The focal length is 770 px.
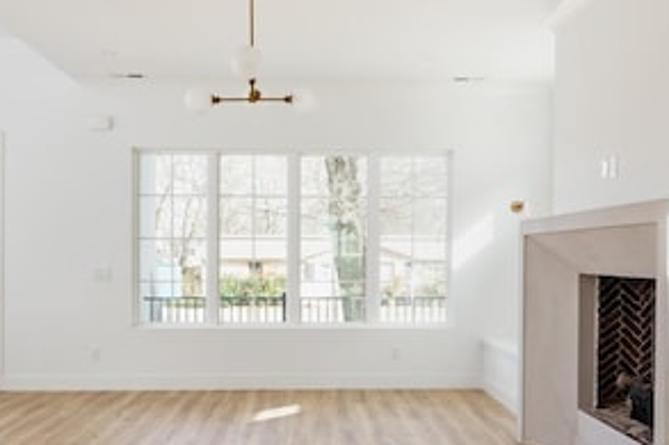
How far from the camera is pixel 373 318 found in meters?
7.51

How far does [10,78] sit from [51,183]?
3.49 ft

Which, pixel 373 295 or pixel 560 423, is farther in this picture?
pixel 373 295

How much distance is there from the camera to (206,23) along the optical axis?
5.61 meters

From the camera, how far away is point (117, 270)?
24.2 feet

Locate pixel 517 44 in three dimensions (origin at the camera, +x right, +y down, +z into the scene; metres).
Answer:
(1.44, -1.40, 6.20)

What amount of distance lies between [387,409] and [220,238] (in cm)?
239

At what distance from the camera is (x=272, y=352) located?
7.35 m

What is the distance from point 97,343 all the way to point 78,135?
1.99 m

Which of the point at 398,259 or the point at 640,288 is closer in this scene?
the point at 640,288

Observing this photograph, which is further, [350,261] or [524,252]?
[350,261]

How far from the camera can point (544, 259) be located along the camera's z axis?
5109 millimetres

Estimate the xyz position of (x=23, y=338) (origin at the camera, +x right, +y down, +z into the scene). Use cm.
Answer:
(-295, 111, 730)

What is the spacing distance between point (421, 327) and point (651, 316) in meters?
3.29

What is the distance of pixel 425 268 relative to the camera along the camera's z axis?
7615 mm

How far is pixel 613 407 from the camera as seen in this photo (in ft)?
15.5

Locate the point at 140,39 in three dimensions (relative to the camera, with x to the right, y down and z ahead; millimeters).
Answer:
(-1497, -1400, 6065)

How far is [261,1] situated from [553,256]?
2535 mm

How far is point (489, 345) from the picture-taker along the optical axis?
7174mm

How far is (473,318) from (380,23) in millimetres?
3144

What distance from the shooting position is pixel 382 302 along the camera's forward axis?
24.8ft
